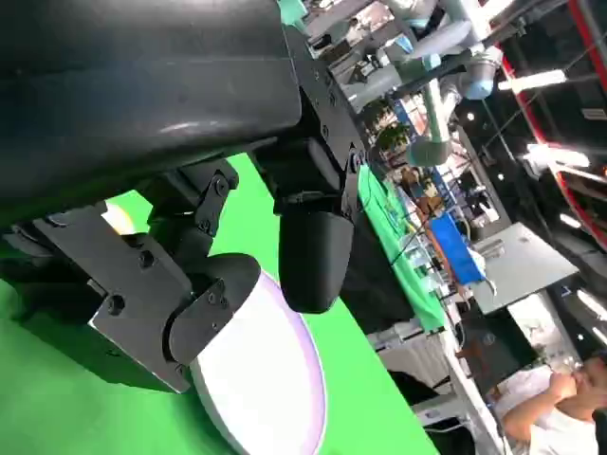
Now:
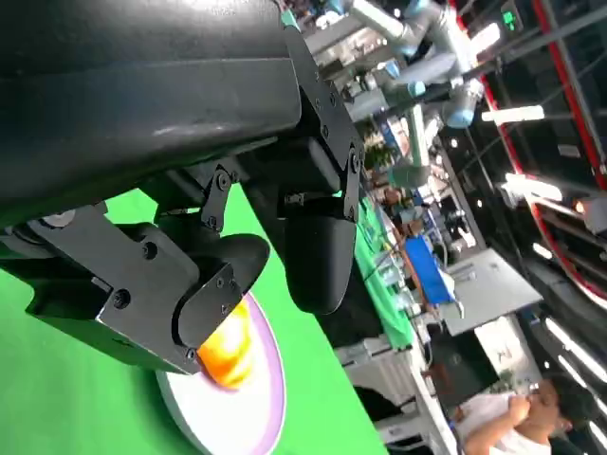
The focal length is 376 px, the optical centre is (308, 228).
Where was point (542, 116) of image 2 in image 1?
[564, 79]
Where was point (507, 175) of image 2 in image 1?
[529, 146]
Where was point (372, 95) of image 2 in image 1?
[384, 72]
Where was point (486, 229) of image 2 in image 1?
[509, 203]
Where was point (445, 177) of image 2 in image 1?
[463, 152]
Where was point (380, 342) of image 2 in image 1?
[412, 326]
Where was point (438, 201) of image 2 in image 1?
[457, 177]
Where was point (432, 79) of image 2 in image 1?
[447, 50]
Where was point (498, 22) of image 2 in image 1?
out of view
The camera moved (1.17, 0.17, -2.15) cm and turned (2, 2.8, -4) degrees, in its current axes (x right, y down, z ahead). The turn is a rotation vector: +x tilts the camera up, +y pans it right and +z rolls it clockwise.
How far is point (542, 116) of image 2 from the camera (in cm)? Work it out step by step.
In image 1: (564, 79)
Lens distortion: small
Corrected for the turn = (564, 79) rotated by (-2, -2.8, 4) degrees = (544, 115)
Shift in x = 544 - 542 = 2 px, too small to triangulate
Estimated depth ≈ 420.1 cm
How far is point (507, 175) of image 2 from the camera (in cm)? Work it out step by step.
In image 1: (529, 146)
Lens distortion: small
Corrected for the turn = (529, 146) rotated by (-2, -2.8, 4) degrees = (508, 176)
Shift in x = 508 - 507 = 1 px, too small to triangulate
Estimated depth ≈ 526.2 cm
